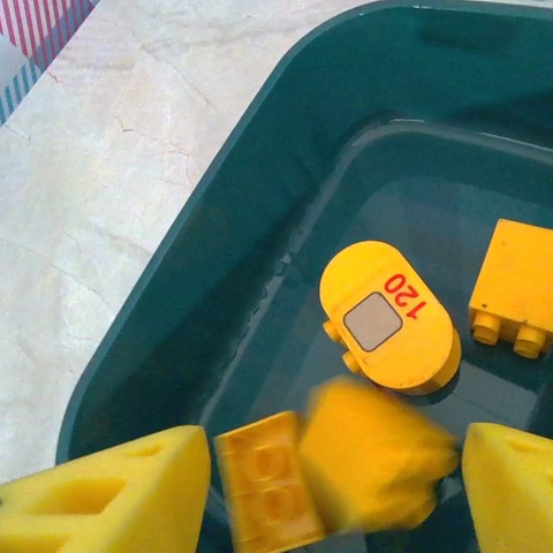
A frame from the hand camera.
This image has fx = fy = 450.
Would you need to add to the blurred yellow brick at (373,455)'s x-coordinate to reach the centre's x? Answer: No.
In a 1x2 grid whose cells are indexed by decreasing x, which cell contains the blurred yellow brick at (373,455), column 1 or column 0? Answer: Column 0.
